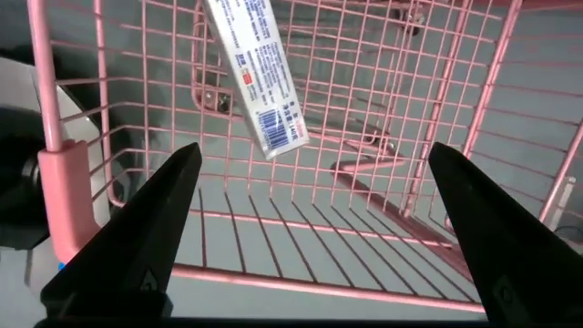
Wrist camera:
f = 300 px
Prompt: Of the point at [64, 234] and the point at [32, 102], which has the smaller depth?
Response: The point at [64, 234].

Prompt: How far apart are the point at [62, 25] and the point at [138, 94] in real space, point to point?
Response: 23.2 centimeters.

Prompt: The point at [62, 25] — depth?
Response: 76.0 centimeters.

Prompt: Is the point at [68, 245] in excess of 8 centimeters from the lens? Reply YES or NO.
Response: YES.

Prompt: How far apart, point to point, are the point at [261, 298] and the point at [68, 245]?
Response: 103.8 centimeters.

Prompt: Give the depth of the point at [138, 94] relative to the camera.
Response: 83.6 centimeters.

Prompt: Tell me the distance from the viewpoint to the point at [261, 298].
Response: 112.3 centimeters.

